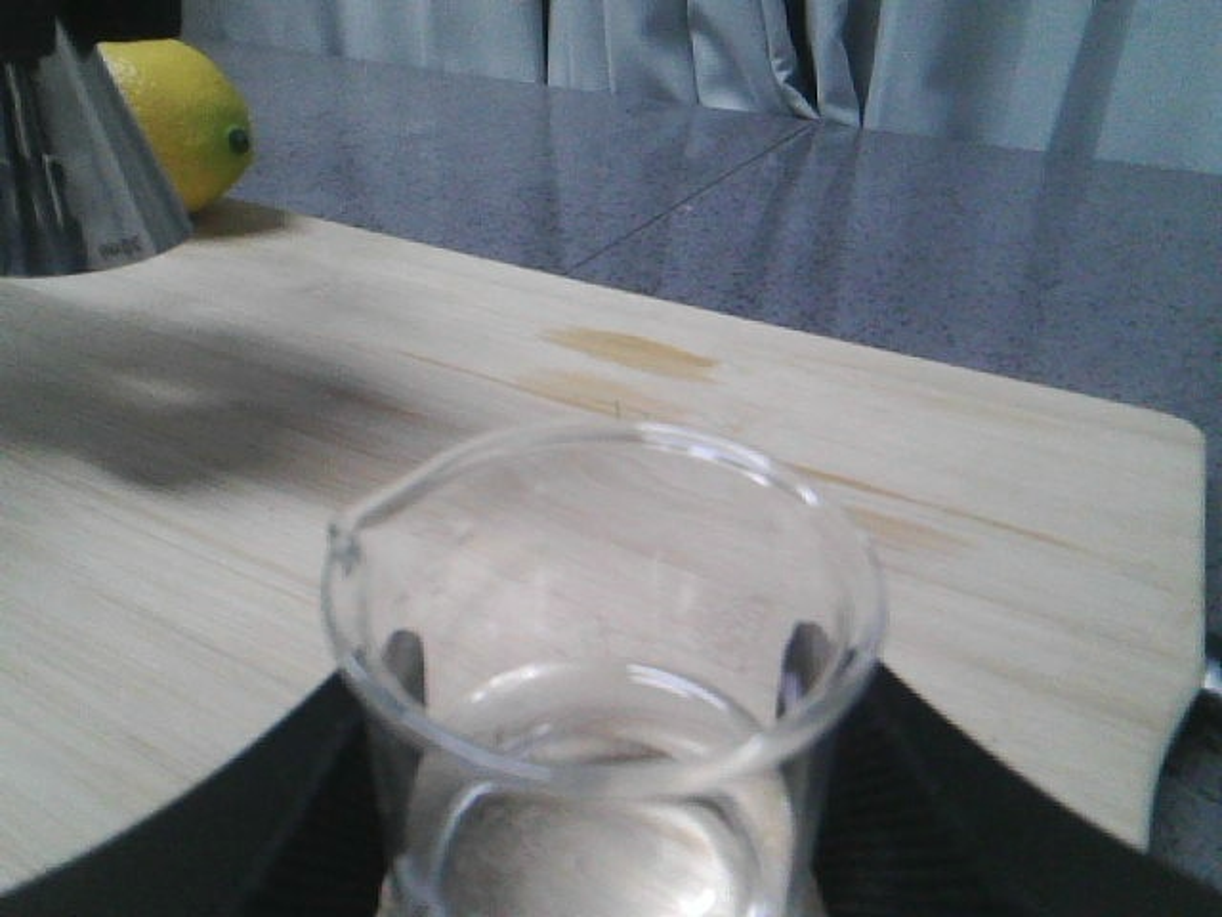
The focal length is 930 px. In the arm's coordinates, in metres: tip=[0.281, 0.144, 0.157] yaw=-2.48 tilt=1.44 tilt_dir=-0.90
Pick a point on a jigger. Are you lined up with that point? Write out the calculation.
Jigger: at (69, 172)
Spot straight below the gripper: (623, 692)
Gap right in the picture ~ -0.096 m
Gap up in the picture ~ 0.085 m
Picture right, in the arm's axes = (cos(yaw), sin(yaw)) = (cos(-2.48), sin(-2.48)) = (-0.789, -0.614)
Picture up, in the arm's axes = (-sin(yaw), cos(yaw)) = (0.614, -0.789)
Move = gap right * picture right + gap up * picture up = -0.096 * (-0.789, -0.614) + 0.085 * (0.614, -0.789) = (0.128, -0.008) m
Goal = tip + move = (0.281, 0.144) + (0.128, -0.008) = (0.409, 0.136) m
Length of the move = sqrt(0.128**2 + (-0.008)**2) = 0.128 m
Lined up (within 0.02 m)? 0.128 >= 0.02, so no
